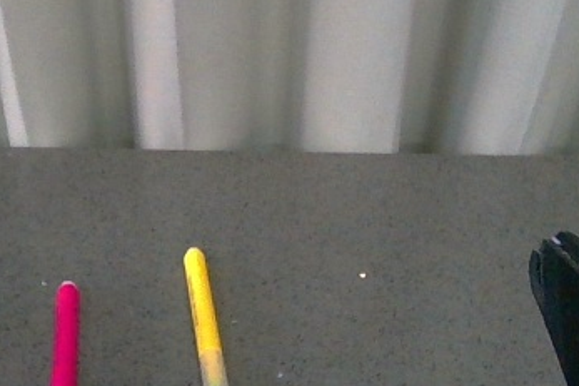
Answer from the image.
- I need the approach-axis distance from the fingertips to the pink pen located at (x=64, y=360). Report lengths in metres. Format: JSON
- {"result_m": 0.207}
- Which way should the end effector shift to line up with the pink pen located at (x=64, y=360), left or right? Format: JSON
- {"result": "left"}
